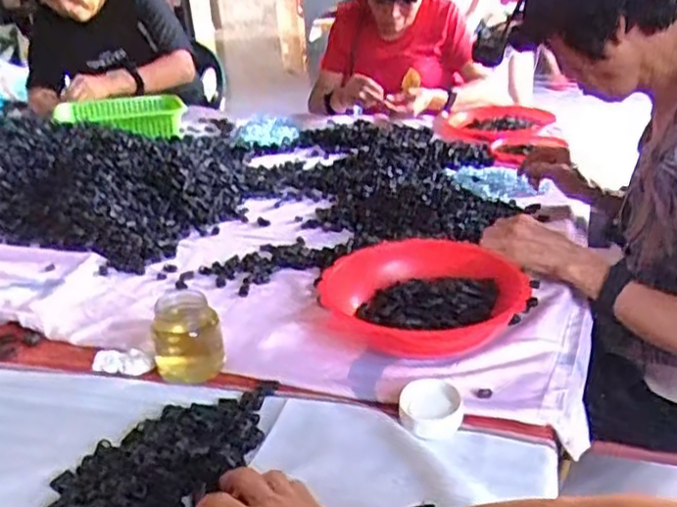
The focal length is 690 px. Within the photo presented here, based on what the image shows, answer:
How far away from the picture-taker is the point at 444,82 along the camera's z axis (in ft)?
5.507

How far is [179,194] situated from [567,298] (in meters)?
0.640

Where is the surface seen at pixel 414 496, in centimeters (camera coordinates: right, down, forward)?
(6.7, 21.3, 60.1)

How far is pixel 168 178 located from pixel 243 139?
0.313 metres

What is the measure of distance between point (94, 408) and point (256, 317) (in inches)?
8.50

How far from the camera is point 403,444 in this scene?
2.122 feet

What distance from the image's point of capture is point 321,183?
1248 mm

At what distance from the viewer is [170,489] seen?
602 mm

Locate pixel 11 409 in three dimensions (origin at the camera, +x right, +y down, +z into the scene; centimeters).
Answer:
(-33.8, 16.2, 73.7)

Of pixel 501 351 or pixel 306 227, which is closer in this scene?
pixel 501 351

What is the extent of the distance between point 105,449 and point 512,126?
1124mm

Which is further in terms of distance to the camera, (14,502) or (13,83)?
(13,83)

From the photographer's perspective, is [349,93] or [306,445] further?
[349,93]

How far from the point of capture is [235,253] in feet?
3.390

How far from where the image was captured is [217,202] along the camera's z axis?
117.3cm

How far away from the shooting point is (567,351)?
0.807 m

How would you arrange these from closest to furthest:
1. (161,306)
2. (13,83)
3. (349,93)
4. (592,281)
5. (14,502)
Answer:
(14,502)
(161,306)
(592,281)
(349,93)
(13,83)

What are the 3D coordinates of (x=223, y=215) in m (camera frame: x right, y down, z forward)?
(-0.187, -0.062, 1.145)

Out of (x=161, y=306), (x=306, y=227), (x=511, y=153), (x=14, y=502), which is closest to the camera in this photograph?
(x=14, y=502)

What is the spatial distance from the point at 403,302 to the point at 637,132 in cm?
79.8

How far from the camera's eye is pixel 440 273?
0.881m

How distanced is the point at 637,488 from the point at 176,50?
4.621ft

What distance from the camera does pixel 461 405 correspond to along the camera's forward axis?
2.292 feet
